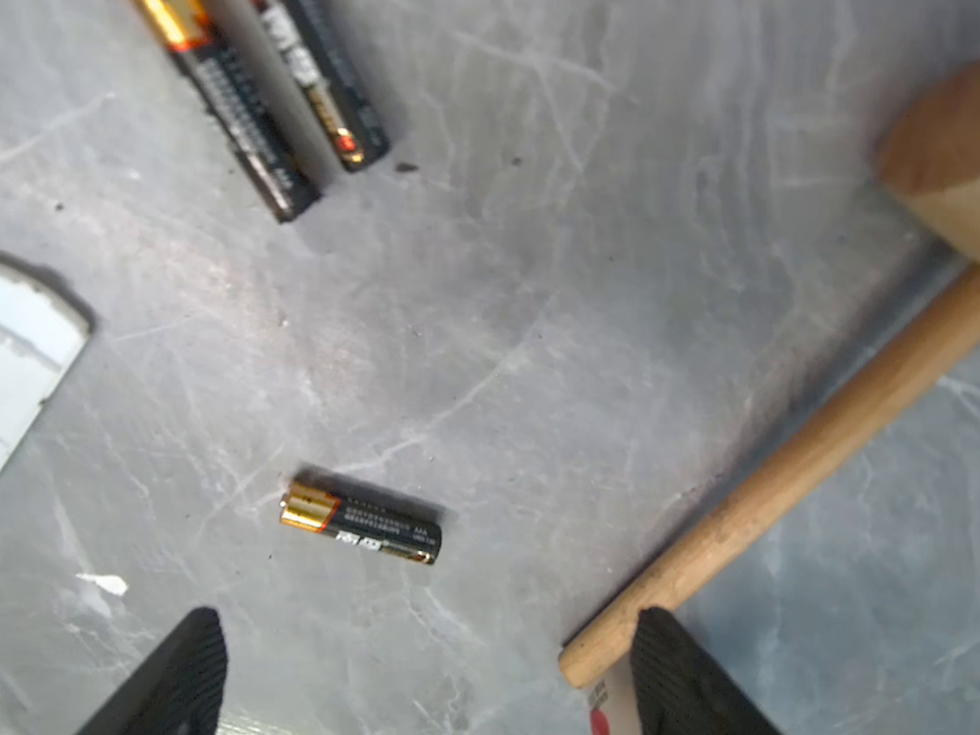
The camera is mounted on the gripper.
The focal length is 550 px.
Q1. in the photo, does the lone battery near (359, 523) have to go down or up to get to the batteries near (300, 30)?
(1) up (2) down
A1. (1)

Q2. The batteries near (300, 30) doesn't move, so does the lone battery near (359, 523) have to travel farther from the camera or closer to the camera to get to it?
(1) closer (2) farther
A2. (1)

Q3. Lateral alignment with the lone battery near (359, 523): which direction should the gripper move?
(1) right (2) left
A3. (2)

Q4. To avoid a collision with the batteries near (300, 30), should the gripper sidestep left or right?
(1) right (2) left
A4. (1)

